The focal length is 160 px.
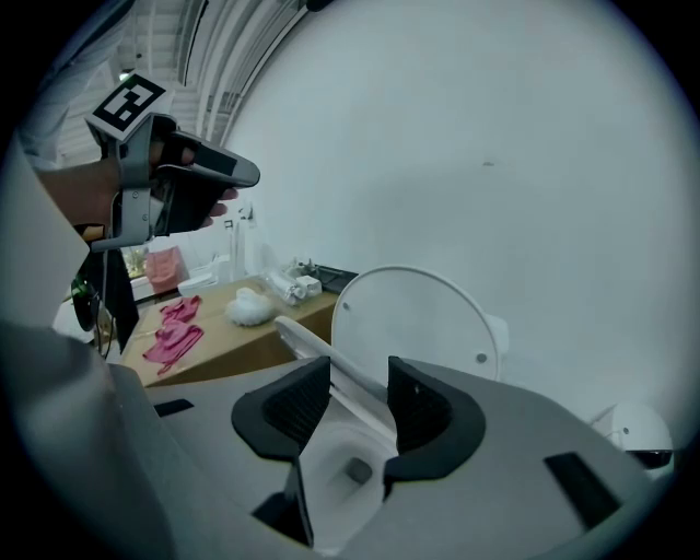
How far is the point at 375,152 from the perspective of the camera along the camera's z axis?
0.441m

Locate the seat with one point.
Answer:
(306, 335)

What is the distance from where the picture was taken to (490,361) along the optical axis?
0.173m

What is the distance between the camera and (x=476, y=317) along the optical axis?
0.186 m

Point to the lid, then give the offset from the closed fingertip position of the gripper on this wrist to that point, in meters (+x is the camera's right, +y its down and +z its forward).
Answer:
(428, 323), offset (0.119, 0.016, 0.132)

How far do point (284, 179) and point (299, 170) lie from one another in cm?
16.0

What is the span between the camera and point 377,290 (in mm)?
292

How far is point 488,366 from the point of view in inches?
6.92

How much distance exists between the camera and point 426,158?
0.355 metres

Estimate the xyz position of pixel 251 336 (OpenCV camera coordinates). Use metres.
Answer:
(-0.257, 0.142, 0.356)

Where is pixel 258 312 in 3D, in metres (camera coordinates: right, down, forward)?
(-0.265, 0.092, 0.411)

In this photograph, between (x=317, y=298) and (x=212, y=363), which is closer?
(x=212, y=363)

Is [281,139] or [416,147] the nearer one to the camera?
[416,147]

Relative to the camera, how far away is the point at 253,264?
1510 mm

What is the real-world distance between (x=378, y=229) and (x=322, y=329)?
36.2 centimetres

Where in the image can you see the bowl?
(348,467)

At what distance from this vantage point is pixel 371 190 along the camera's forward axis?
0.490 metres

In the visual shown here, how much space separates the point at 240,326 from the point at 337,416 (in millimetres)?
357

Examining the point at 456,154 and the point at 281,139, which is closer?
the point at 456,154

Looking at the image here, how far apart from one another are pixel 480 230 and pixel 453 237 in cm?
6.8
